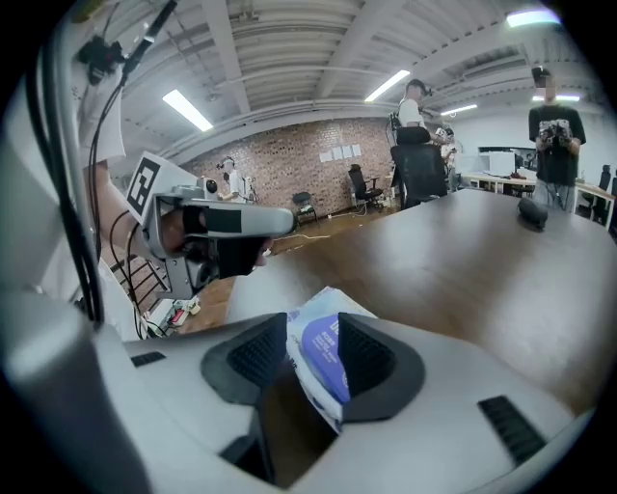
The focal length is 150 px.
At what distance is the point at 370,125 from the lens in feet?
10.366

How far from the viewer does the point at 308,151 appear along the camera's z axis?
314.6cm

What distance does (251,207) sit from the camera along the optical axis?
119 mm

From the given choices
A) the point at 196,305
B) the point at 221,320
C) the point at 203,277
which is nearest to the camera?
the point at 203,277

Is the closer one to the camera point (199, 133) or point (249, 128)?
point (199, 133)

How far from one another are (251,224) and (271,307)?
0.181 metres

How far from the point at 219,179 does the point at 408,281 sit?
3818 millimetres

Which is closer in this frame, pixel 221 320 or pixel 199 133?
pixel 221 320

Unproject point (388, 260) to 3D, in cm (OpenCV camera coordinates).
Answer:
(15.6, 3.5, 27.0)

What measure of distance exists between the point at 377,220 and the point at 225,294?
80.74 inches

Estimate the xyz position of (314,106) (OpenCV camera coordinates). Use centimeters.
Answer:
(10.6, -299.8, 252.5)

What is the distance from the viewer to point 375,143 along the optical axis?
3347mm

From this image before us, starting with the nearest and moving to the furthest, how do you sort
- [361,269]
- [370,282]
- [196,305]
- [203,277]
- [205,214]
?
[205,214], [203,277], [370,282], [361,269], [196,305]

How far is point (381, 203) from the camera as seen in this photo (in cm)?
329.8

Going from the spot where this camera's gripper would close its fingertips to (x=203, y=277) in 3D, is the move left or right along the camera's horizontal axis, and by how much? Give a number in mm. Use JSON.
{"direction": "left", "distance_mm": 111}

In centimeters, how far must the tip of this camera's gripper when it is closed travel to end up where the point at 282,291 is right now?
17.9

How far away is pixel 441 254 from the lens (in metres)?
0.231

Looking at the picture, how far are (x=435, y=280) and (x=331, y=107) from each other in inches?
161.21

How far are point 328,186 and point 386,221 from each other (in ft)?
11.058

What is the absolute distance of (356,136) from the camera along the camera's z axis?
320.8cm

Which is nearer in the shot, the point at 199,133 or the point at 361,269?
the point at 361,269

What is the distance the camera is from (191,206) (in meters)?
0.115

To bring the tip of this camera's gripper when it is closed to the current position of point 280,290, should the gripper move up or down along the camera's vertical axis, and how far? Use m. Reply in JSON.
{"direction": "down", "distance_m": 0.043}

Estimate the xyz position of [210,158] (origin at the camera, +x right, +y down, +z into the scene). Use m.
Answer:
(-2.269, -1.916, 2.683)

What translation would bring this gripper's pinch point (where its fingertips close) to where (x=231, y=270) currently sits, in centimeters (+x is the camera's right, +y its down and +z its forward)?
(-9.1, -1.8, 6.2)

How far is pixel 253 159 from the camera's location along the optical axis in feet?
9.637

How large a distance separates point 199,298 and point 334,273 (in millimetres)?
2389
